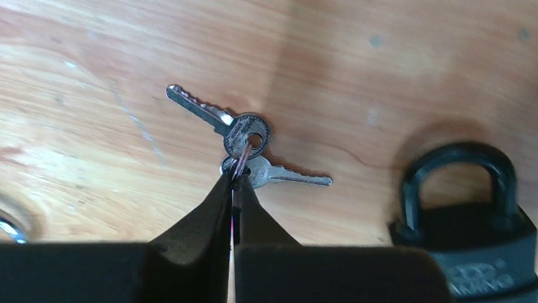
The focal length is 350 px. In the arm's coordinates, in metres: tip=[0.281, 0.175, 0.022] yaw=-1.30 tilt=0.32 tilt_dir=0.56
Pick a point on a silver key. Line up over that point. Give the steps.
Silver key: pixel (239, 126)
Where the gripper would land: (237, 174)
Offset right in the picture ≈ 0.002 m
Offset up in the picture ≈ 0.025 m
Picture right, in the arm's axes = (cos(yaw), sin(yaw)) = (cos(-1.30), sin(-1.30)) = (0.267, -0.964)
Picture up, in the arm's axes = (-sin(yaw), cos(yaw)) = (0.964, 0.267)
Move = offset right × picture right + offset up × picture up = 0.002 × (0.267, -0.964) + 0.025 × (0.964, 0.267) = (0.025, 0.005) m
Goal = tip + move = (0.281, 0.175) + (0.025, 0.005) = (0.306, 0.180) m
Distance to move = √(0.025² + 0.005²) = 0.025 m
Lined up to begin with (within 0.02 m)? 0.025 ≥ 0.02, so no
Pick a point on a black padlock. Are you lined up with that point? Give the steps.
Black padlock: pixel (477, 236)
Where the gripper would land: (237, 174)
Offset right in the picture ≈ 0.097 m
Offset up in the picture ≈ -0.010 m
Picture right, in the arm's axes = (cos(yaw), sin(yaw)) = (cos(-1.30), sin(-1.30)) = (0.267, -0.964)
Picture up, in the arm's axes = (-sin(yaw), cos(yaw)) = (0.964, 0.267)
Move = offset right × picture right + offset up × picture up = 0.097 × (0.267, -0.964) + (-0.010) × (0.964, 0.267) = (0.016, -0.096) m
Goal = tip + move = (0.281, 0.175) + (0.016, -0.096) = (0.297, 0.079) m
Distance to move = √(0.016² + (-0.096)²) = 0.097 m
Lined up (within 0.02 m)? 0.097 ≥ 0.02, so no
